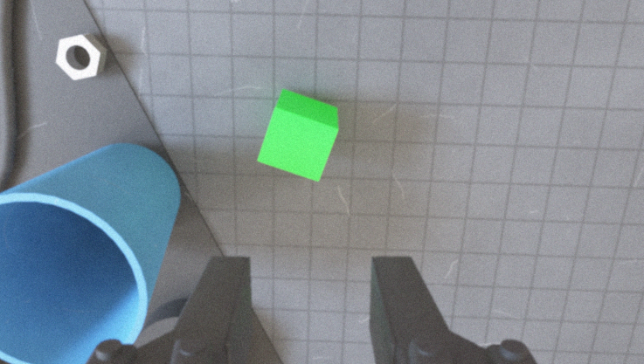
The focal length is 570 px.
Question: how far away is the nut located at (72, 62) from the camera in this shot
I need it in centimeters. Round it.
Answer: ~28 cm

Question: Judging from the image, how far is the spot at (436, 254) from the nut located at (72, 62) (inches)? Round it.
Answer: ~8 in

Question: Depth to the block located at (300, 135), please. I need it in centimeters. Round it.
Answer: ~25 cm

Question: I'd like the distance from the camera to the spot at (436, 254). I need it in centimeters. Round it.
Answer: ~32 cm

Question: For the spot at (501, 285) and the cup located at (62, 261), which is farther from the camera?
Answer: the spot at (501, 285)

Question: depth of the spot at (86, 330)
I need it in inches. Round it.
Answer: ~10 in

